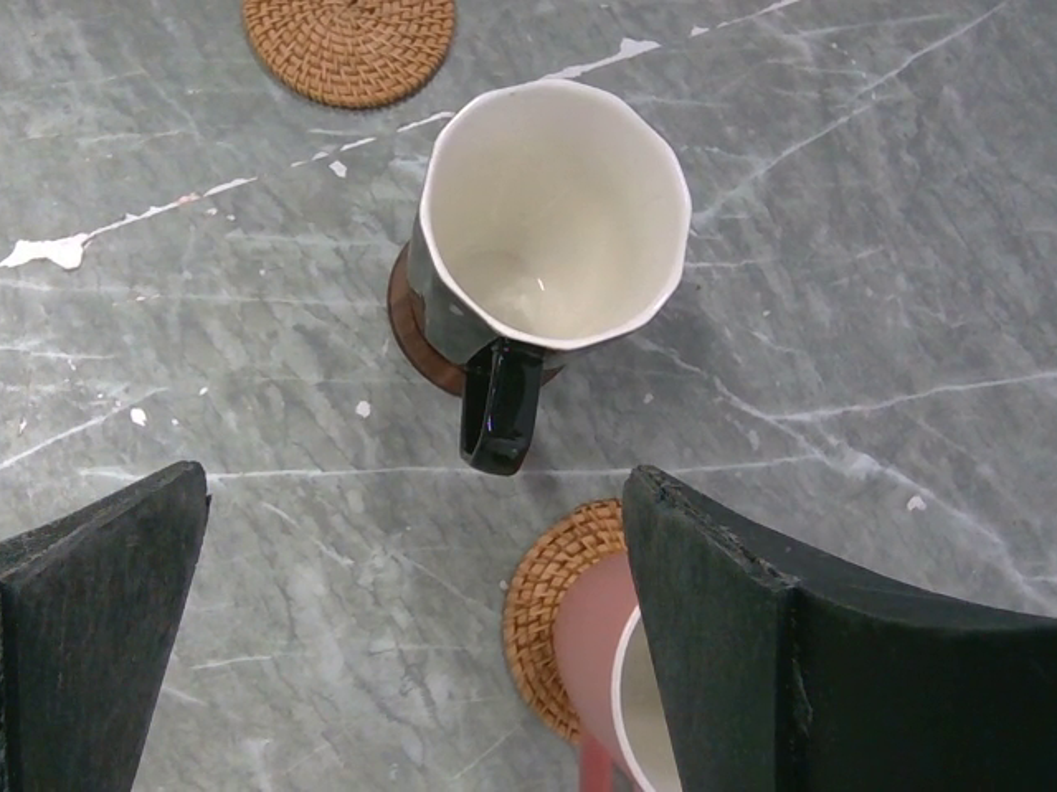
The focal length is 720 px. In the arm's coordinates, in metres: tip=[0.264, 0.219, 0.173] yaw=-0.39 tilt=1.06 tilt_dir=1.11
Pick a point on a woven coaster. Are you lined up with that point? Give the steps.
Woven coaster: at (352, 50)
Going straight down, the gripper lands at: (384, 504)
Gap right in the image: about -0.019 m
Gap up in the image: about 0.209 m
Image right, in the arm's axes = (cos(yaw), sin(yaw)) = (cos(-0.39), sin(-0.39)) = (0.925, -0.380)
Image up, in the arm's axes = (-sin(yaw), cos(yaw)) = (0.380, 0.925)
Move = gap right * image right + gap up * image up = -0.019 * (0.925, -0.380) + 0.209 * (0.380, 0.925) = (0.062, 0.201) m
Goal = tip + move = (0.264, 0.219) + (0.062, 0.201) = (0.326, 0.420) m
Length of the move = sqrt(0.062^2 + 0.201^2) = 0.210 m
Lined up (within 0.02 m)? 0.210 >= 0.02, so no
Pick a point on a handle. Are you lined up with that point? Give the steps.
Handle: at (502, 367)
Going straight down, the gripper lands at: (384, 504)
Gap right in the image: about 0.031 m
Gap up in the image: about 0.038 m
Image right, in the arm's axes = (cos(yaw), sin(yaw)) = (cos(-0.39), sin(-0.39)) = (0.925, -0.380)
Image up, in the arm's axes = (-sin(yaw), cos(yaw)) = (0.380, 0.925)
Move = gap right * image right + gap up * image up = 0.031 * (0.925, -0.380) + 0.038 * (0.380, 0.925) = (0.043, 0.023) m
Goal = tip + move = (0.264, 0.219) + (0.043, 0.023) = (0.307, 0.242) m
Length of the move = sqrt(0.043^2 + 0.023^2) = 0.049 m
Lined up (within 0.02 m)? 0.049 >= 0.02, so no
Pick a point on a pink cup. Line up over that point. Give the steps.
Pink cup: at (600, 636)
Going straight down, the gripper lands at: (384, 504)
Gap right in the image: about 0.064 m
Gap up in the image: about -0.043 m
Image right, in the arm's axes = (cos(yaw), sin(yaw)) = (cos(-0.39), sin(-0.39)) = (0.925, -0.380)
Image up, in the arm's axes = (-sin(yaw), cos(yaw)) = (0.380, 0.925)
Move = gap right * image right + gap up * image up = 0.064 * (0.925, -0.380) + (-0.043) * (0.380, 0.925) = (0.043, -0.064) m
Goal = tip + move = (0.264, 0.219) + (0.043, -0.064) = (0.307, 0.155) m
Length of the move = sqrt(0.043^2 + (-0.064)^2) = 0.077 m
Lined up to begin with (within 0.02 m)? 0.077 >= 0.02, so no
